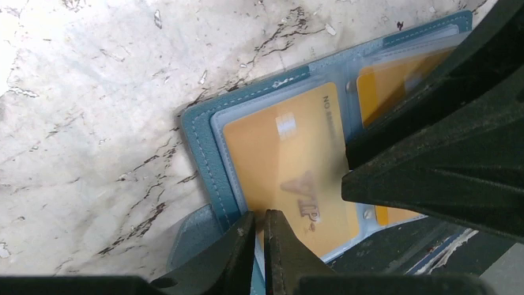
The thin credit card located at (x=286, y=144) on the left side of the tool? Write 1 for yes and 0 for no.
0
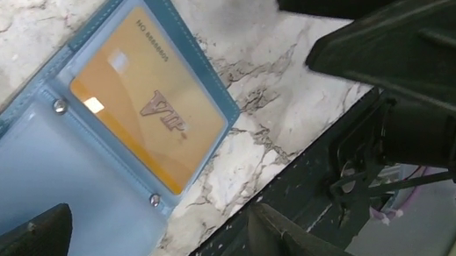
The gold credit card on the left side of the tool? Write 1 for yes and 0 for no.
1
